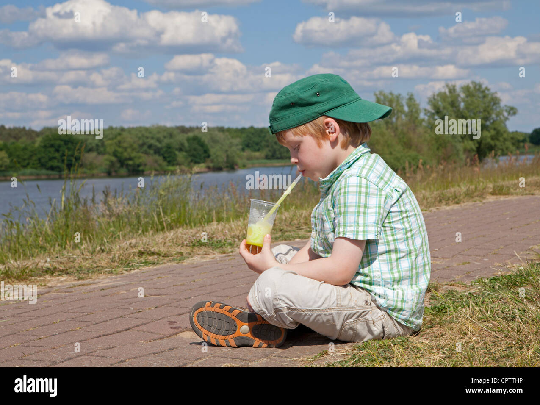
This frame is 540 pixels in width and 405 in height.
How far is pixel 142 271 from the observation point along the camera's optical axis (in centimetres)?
509

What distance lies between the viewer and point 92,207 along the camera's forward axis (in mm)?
6896

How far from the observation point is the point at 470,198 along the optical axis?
9855mm

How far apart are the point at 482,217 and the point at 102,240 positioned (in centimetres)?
514

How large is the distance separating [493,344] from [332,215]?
0.93 meters

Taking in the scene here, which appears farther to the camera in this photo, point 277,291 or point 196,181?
point 196,181

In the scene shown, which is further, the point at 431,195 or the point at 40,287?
the point at 431,195

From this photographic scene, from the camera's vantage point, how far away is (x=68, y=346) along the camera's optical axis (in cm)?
280

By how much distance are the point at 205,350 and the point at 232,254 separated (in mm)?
3079

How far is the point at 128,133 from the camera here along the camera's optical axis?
3806cm

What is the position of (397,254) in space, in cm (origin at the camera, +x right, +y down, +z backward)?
(61, 25, -247)

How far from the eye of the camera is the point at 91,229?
6.44 meters

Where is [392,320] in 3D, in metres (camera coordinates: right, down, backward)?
(0.60, 0.58, -2.54)

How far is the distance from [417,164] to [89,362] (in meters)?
23.9

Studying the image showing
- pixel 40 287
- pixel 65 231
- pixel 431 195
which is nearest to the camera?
pixel 40 287

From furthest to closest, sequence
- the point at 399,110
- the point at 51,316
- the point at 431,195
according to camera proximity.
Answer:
the point at 399,110 > the point at 431,195 > the point at 51,316

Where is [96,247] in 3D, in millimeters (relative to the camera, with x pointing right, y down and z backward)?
(-1927, 501, -5737)

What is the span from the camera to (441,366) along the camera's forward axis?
6.91ft

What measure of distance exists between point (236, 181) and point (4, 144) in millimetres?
37197

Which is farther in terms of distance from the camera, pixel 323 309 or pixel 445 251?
pixel 445 251

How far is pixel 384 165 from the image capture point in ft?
8.25

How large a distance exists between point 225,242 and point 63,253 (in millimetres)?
1819

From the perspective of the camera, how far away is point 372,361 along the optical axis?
2.23 m
